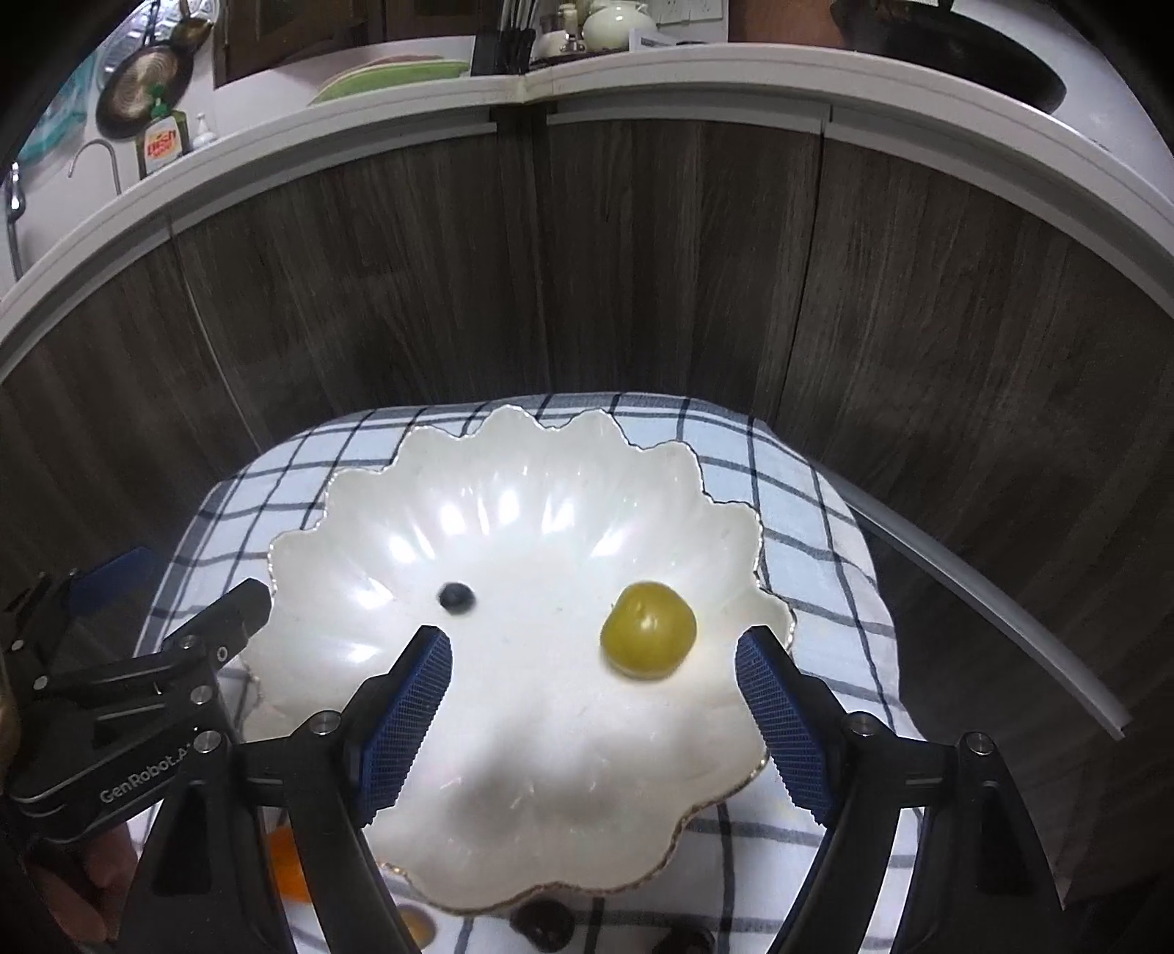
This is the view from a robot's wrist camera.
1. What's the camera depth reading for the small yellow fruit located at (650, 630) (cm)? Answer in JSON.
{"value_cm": 20.0}
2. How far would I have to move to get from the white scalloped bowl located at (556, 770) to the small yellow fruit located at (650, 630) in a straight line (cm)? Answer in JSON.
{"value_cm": 8.6}
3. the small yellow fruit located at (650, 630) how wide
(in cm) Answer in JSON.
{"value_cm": 4.2}
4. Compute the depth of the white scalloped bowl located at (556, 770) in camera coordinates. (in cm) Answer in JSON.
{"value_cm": 19.5}
